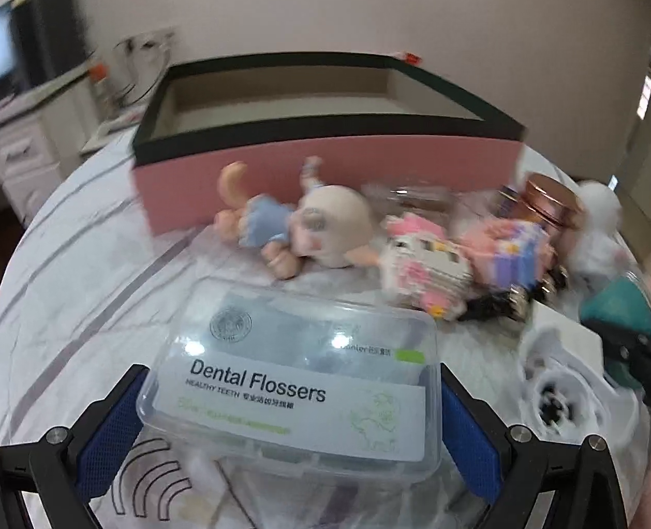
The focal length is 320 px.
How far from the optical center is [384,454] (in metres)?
0.073

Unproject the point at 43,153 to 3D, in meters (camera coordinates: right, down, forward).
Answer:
(-0.876, -0.371, 0.666)

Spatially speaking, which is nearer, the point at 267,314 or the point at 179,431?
the point at 179,431

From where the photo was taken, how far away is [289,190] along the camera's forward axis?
181 mm

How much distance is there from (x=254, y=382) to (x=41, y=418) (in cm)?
10.4

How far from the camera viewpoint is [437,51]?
1.241 metres

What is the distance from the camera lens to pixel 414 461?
73mm

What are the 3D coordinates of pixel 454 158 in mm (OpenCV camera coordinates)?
(92, -73, 202)

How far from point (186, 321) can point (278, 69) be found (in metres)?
0.340

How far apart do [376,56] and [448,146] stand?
245 millimetres

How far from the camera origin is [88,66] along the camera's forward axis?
82.1 cm

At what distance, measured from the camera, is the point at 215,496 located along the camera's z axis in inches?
3.18

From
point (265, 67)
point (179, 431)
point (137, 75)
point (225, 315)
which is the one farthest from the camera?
point (137, 75)

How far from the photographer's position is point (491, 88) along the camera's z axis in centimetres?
141.4

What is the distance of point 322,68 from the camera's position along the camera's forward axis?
1.111 ft

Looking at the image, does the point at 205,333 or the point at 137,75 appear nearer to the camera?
the point at 205,333

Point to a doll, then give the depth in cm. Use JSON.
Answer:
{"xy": [293, 235], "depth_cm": 14.9}

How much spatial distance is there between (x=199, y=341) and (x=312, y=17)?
143.3 cm
